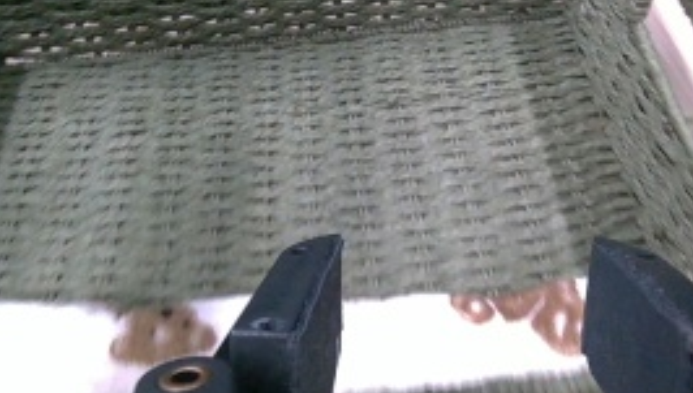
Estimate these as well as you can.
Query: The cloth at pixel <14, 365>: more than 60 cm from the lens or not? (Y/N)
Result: N
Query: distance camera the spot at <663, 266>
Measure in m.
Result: 0.081 m
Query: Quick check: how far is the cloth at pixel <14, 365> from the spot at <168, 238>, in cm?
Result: 8.6 cm
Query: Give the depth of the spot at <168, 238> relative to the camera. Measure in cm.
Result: 29.4 cm
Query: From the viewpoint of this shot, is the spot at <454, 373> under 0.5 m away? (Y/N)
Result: Y
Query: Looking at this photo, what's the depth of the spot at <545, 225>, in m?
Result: 0.276 m
